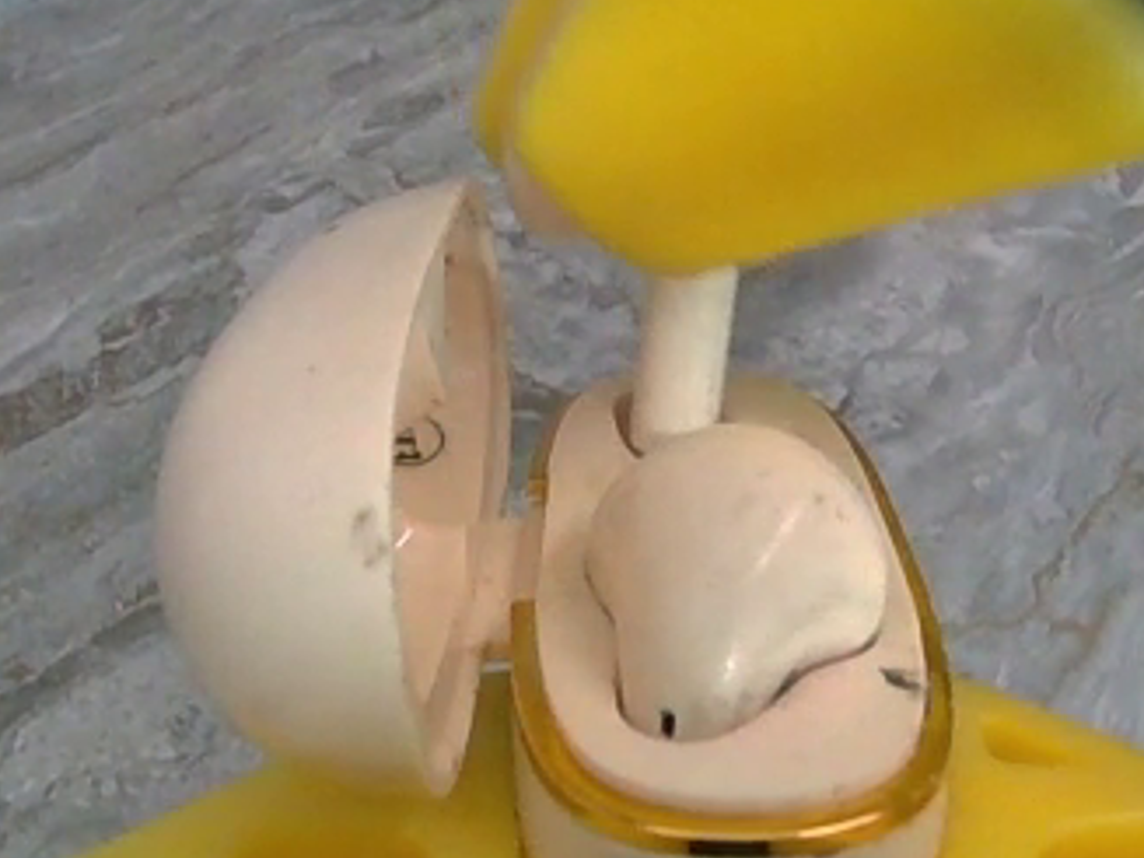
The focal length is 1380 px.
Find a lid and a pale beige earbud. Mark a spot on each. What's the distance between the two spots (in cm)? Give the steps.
Lid: pixel (337, 576), depth ≈ 6.4 cm
Pale beige earbud: pixel (739, 576), depth ≈ 6.8 cm
Difference across the image ≈ 1.9 cm
Depth difference = 6.8 - 6.4 = 0.4 cm
Straight-line distance = √(difference across the image² + depth difference²) = √(1.9² + 0.4²) = 1.9 cm
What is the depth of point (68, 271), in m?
0.455
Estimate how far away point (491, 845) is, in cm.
7.0
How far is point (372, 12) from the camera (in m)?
0.586
